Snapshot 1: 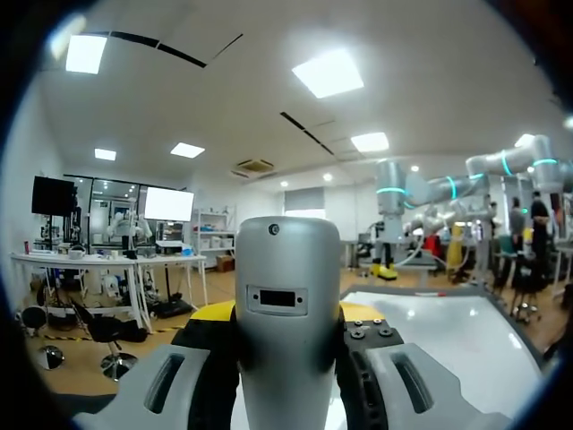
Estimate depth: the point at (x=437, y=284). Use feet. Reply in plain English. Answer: Approximately 8 feet.
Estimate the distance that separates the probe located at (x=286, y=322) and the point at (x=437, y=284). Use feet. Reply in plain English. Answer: About 13 feet apart.
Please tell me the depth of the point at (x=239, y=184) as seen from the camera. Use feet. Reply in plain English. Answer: Approximately 18 feet.
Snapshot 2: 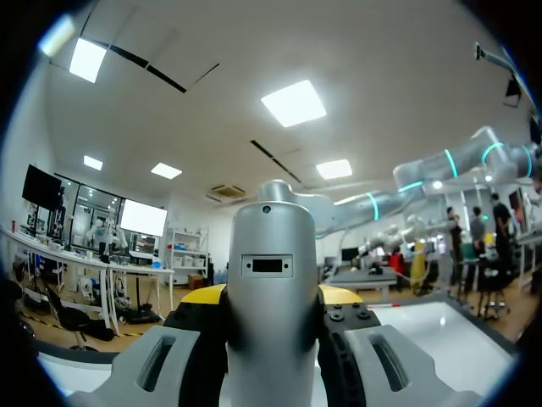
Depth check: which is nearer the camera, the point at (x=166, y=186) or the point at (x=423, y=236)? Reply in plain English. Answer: The point at (x=423, y=236) is nearer the lens.
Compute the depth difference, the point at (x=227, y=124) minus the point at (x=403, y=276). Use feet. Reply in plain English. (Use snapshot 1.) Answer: -2 feet.
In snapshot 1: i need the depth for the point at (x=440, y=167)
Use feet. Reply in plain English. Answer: Roughly 11 feet from the viewpoint.
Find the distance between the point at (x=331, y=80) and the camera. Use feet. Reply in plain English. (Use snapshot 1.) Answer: I'd say 5 feet.
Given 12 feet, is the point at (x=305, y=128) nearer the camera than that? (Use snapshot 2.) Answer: yep
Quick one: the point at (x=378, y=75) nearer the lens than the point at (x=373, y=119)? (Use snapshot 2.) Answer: yep
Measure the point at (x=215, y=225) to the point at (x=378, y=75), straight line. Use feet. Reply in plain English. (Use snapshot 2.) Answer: About 18 feet, straight-line.
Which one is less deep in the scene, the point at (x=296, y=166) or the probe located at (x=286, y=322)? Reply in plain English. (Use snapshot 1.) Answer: The probe located at (x=286, y=322) is in front.
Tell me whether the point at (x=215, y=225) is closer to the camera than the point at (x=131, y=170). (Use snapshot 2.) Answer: nope
